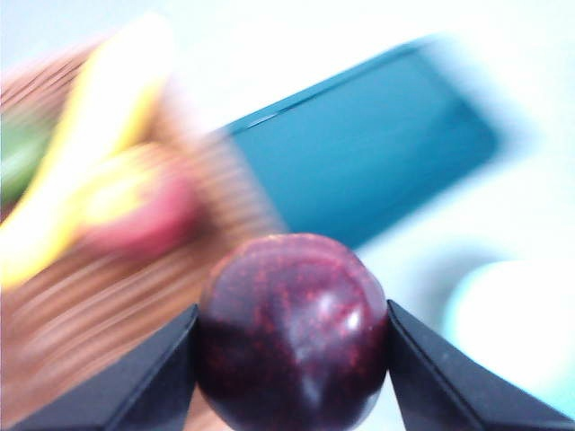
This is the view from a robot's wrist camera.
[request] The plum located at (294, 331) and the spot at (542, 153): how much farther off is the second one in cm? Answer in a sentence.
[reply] The extra depth of the spot at (542, 153) over the plum located at (294, 331) is 30.6 cm.
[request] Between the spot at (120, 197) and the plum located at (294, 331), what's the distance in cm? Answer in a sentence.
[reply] The distance separating the spot at (120, 197) and the plum located at (294, 331) is roughly 20.0 cm.
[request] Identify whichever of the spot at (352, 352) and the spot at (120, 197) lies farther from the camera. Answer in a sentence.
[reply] Of the spot at (352, 352) and the spot at (120, 197), the one farther from the camera is the spot at (120, 197).
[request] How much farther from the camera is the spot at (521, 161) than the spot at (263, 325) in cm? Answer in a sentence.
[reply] Relative to the camera, the spot at (521, 161) is deeper than the spot at (263, 325) by 29.8 cm.
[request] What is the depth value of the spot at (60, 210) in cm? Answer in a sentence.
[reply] As far as I can tell, the spot at (60, 210) is 27.0 cm from the camera.
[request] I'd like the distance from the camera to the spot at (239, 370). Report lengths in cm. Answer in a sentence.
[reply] Looking through the camera, the spot at (239, 370) is about 9.6 cm away.
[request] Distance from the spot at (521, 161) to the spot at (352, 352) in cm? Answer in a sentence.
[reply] The direct distance between the spot at (352, 352) and the spot at (521, 161) works out to 37.0 cm.
